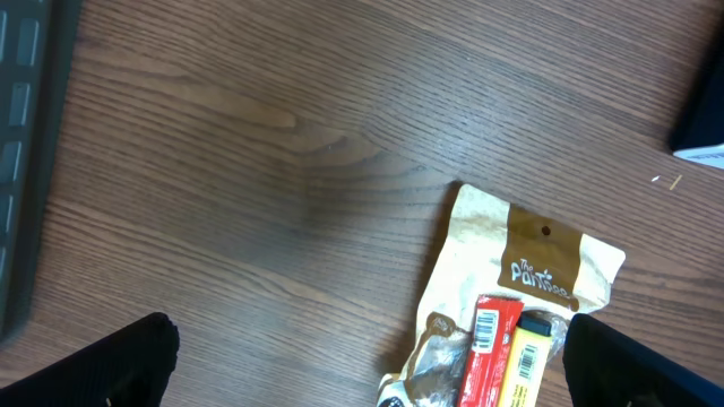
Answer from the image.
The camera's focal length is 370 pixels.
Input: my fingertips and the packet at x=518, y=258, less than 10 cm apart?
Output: No.
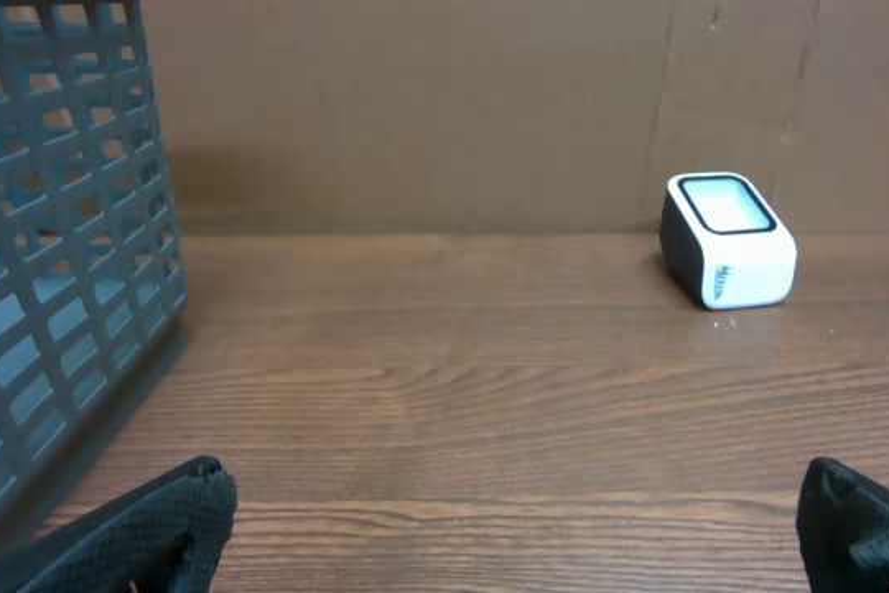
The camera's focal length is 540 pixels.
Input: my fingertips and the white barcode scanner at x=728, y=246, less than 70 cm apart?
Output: Yes.
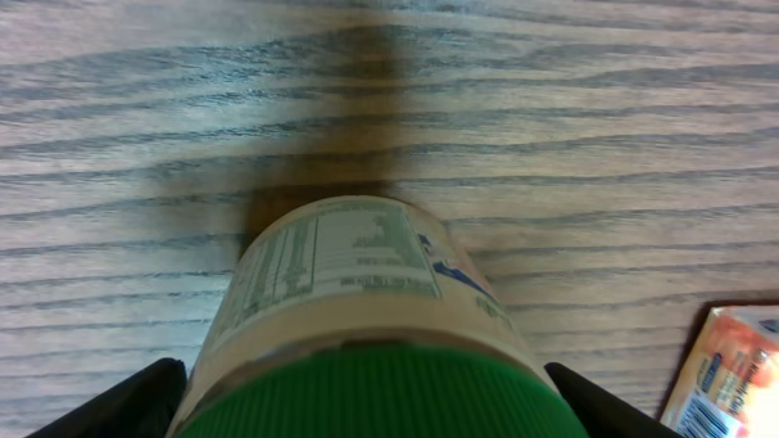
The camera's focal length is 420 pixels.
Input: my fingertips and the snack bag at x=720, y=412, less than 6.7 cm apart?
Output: No.
